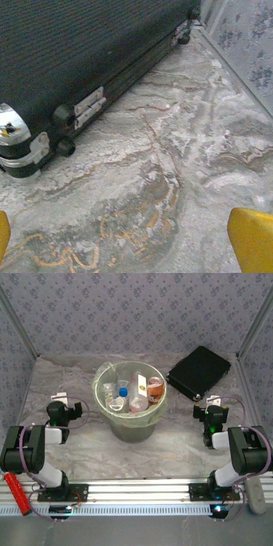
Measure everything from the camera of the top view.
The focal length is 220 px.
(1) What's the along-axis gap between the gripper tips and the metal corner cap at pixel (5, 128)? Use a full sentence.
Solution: The gripper's remaining advance to be level with the metal corner cap at pixel (5, 128) is 3.3cm.
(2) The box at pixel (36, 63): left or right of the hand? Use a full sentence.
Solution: With the gripper as reference, the box at pixel (36, 63) sits to the left.
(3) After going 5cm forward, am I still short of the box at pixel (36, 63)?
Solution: yes
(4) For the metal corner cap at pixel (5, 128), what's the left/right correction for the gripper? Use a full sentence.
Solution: The TCP must translate sideways to align with the metal corner cap at pixel (5, 128), by 5.7cm left.
